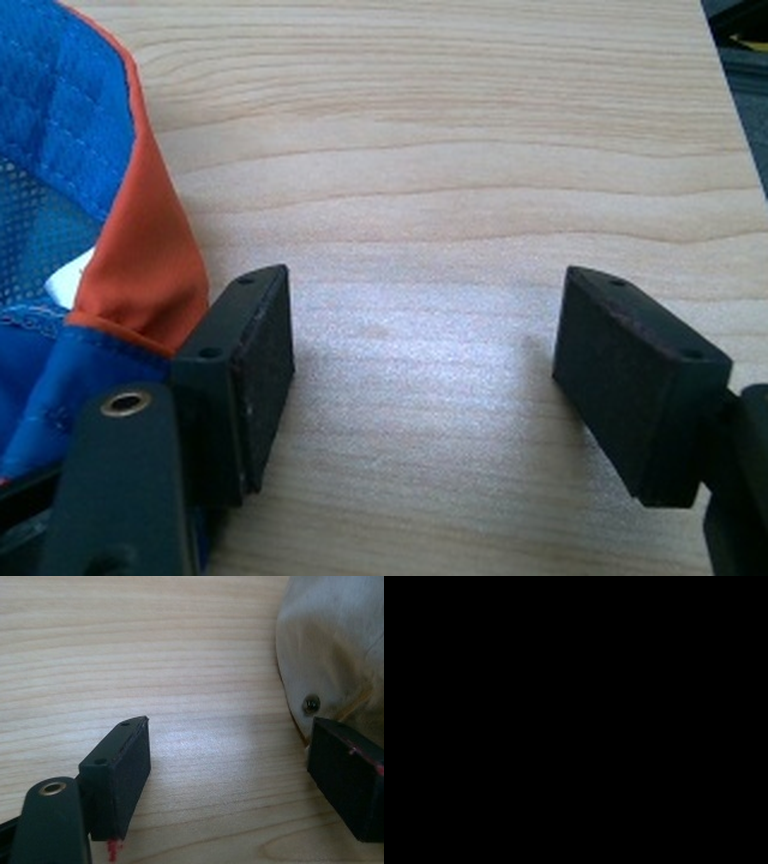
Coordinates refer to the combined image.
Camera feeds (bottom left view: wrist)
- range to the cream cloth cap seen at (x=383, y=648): 6.9 centimetres
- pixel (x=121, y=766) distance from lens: 7.1 centimetres
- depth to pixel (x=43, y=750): 11.1 centimetres
